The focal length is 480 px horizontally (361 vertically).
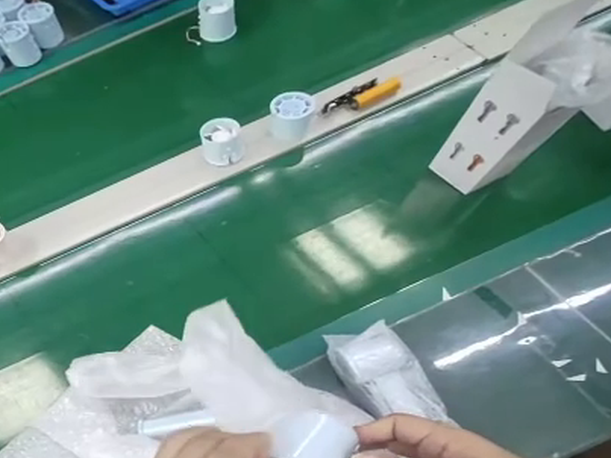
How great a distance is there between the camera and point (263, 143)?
746mm

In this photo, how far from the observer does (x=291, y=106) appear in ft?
2.37

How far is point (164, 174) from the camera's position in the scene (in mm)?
704

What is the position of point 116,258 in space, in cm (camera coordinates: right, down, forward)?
(-24.5, 4.2, 61.1)

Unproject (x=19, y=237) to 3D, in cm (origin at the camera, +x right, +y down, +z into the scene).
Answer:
(-39.7, 0.2, 63.3)

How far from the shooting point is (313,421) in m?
0.28

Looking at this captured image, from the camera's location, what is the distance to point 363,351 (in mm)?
502

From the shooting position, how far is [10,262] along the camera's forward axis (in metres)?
0.59

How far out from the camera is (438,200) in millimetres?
758

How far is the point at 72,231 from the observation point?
25.41 inches

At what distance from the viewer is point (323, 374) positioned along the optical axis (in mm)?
543
